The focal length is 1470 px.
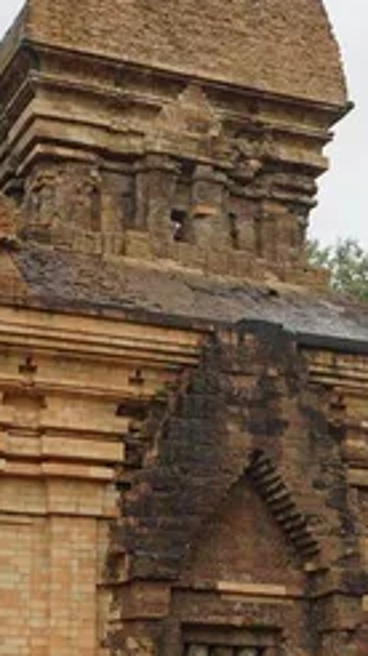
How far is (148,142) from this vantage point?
500 inches

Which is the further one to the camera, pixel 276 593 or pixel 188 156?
pixel 188 156

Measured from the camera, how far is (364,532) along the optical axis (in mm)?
11170

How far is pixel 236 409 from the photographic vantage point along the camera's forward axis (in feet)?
35.2

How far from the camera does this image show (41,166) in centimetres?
1269

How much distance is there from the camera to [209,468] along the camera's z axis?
34.5 ft

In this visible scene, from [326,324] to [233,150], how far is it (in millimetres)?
1996

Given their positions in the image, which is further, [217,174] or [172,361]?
[217,174]

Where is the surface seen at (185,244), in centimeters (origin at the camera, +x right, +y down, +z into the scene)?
(1, -71, 1256)

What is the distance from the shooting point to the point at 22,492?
10254mm

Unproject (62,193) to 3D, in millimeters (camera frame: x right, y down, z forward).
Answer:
(-1022, -1130, 12593)

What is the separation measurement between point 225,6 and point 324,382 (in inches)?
164

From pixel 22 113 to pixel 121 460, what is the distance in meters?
3.83

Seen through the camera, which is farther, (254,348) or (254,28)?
(254,28)

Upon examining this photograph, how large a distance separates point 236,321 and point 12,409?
6.26 feet

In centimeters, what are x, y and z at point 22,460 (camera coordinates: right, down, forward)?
(-112, 92, 1022)

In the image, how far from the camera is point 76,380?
10.4 m

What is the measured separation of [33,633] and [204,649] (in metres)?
1.31

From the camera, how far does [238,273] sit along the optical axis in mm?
12559

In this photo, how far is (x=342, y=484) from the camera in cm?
1098

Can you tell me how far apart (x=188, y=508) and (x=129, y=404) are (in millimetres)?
893
